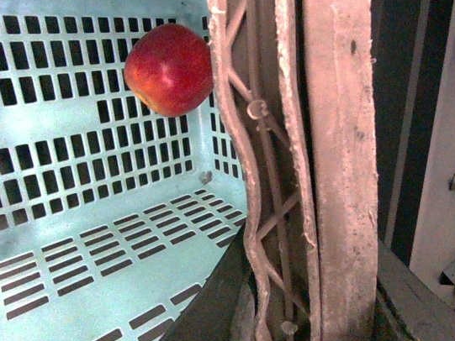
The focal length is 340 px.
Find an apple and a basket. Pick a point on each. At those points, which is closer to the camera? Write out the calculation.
Apple: at (166, 73), depth ≈ 26.1 cm
Basket: at (124, 206), depth ≈ 33.6 cm
Compare the depths: 26.1 < 33.6
Closer: apple
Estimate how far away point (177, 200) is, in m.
0.353
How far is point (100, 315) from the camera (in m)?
0.231
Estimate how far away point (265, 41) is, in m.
0.069
